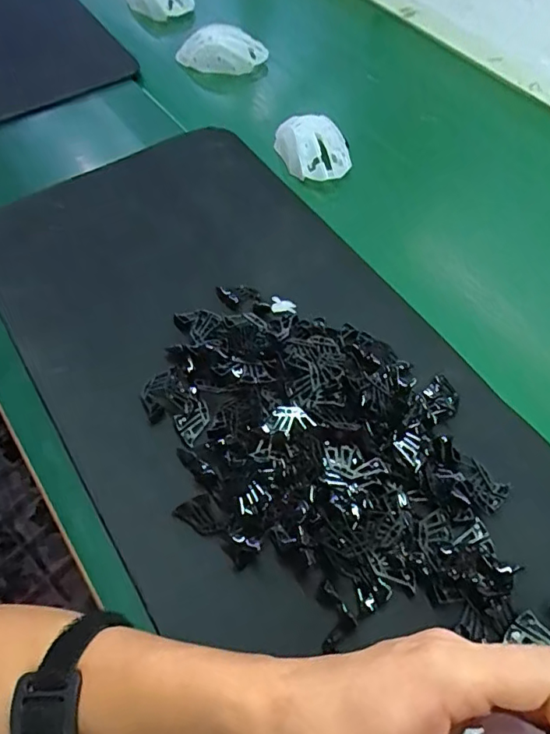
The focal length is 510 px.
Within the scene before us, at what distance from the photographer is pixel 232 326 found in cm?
42.6

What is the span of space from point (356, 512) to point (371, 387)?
0.092m

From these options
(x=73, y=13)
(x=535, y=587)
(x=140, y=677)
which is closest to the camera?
(x=140, y=677)

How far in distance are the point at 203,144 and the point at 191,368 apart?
11.91 inches

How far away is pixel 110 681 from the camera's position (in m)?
0.243

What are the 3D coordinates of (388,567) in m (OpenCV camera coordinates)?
(0.073, 0.129, 0.328)

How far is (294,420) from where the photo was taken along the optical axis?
36.6 cm

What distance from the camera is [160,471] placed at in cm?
36.9

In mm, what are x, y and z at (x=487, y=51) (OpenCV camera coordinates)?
(303, -450, 728)

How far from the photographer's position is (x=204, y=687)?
22.5 cm

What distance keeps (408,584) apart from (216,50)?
0.671 metres

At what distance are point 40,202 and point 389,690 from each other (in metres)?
0.496

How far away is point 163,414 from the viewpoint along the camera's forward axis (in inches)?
15.16

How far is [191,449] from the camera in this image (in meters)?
0.376

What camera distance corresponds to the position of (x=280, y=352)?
0.398m

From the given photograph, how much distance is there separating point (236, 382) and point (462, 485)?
0.588 ft

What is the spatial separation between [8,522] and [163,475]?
634 mm

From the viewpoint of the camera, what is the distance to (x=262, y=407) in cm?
37.7

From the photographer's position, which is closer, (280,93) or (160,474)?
(160,474)

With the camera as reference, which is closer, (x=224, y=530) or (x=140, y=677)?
(x=140, y=677)

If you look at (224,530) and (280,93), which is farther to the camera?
(280,93)

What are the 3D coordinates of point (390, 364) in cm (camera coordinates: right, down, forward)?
(9.1, -0.2, 40.2)

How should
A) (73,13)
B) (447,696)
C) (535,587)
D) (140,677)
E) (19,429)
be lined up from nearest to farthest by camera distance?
(447,696) < (140,677) < (535,587) < (19,429) < (73,13)
